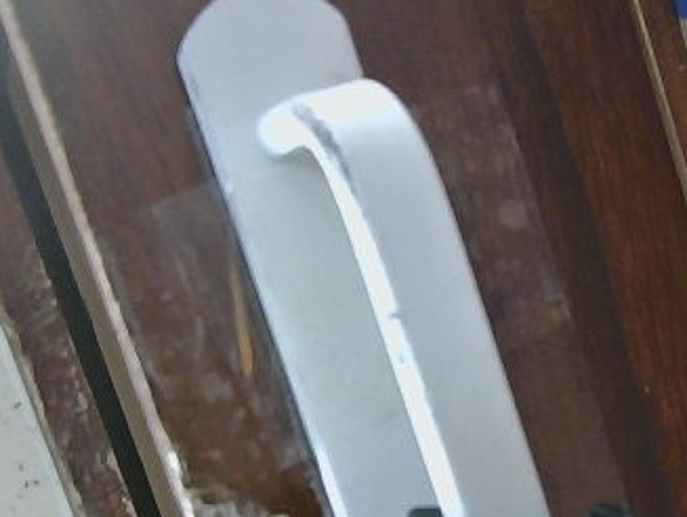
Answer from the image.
Query: Assess if the point at (303, 278) is at a larger distance from the camera than the white handle @ (406, 314).
Result: yep
Query: Tell me how far into the scene the point at (576, 463) sits, measured from the camera. Use a full sentence.
Result: The distance between the lens and the point at (576, 463) is 20.9 centimeters.
Query: Has the point at (211, 316) got more than 40 centimeters of space between it and the camera?
Result: nope
